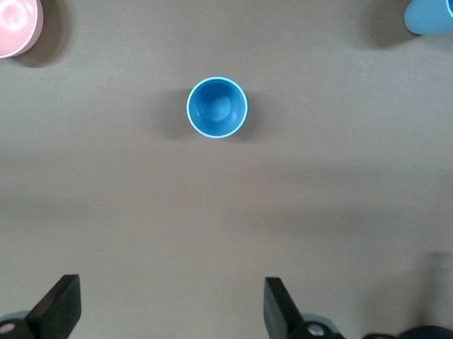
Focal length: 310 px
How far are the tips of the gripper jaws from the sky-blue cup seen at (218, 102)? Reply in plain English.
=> From the end effector fingertips to the sky-blue cup seen at (218, 102) it is 15.1 inches.
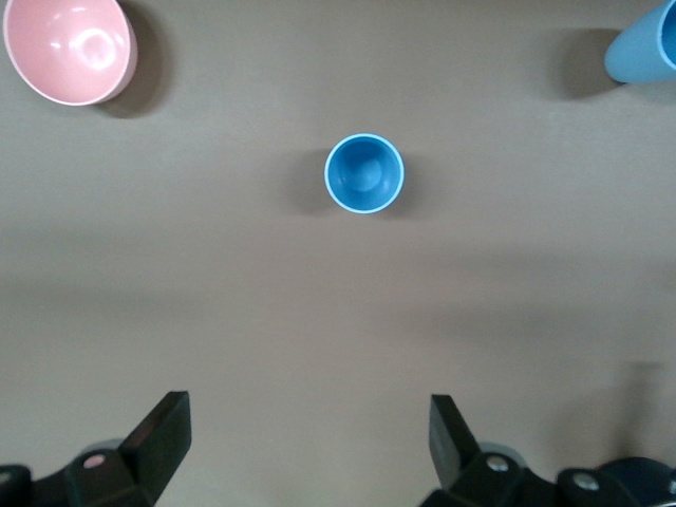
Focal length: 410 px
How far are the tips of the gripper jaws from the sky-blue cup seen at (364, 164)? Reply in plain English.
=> From the end effector fingertips to the sky-blue cup seen at (364, 164) it is 15.2 inches.
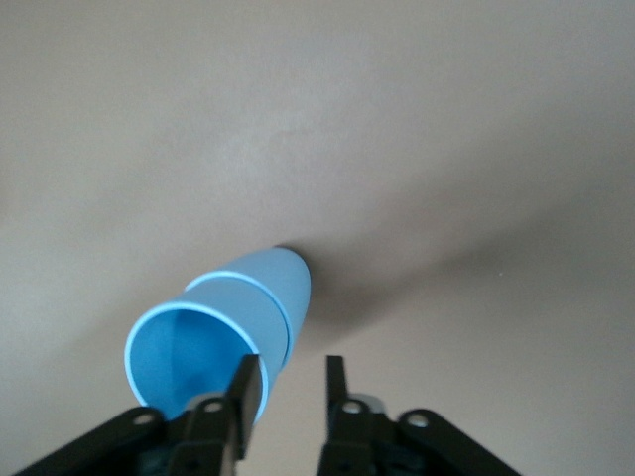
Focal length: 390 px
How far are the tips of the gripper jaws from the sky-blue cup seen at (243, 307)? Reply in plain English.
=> From the end effector fingertips to the sky-blue cup seen at (243, 307) it is 1.8 inches.
